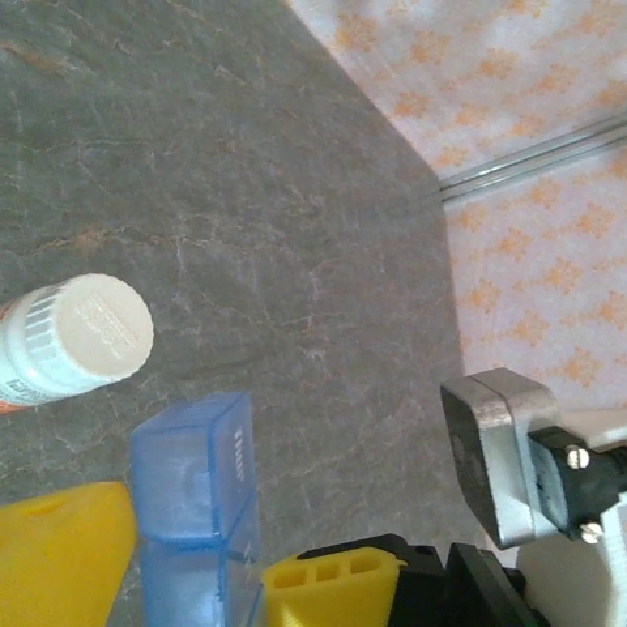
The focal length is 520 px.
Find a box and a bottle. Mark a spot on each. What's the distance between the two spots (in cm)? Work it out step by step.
Box: pixel (193, 503), depth ≈ 11.2 cm
Bottle: pixel (63, 342), depth ≈ 17.4 cm
Gap across the image ≈ 7.6 cm
Depth gap = 17.4 - 11.2 = 6.2 cm
Straight-line distance = √(gap across the image² + depth gap²) = √(7.6² + 6.2²) = 9.8 cm
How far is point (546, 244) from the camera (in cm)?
79.6
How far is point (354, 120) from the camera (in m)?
0.62
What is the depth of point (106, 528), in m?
0.08
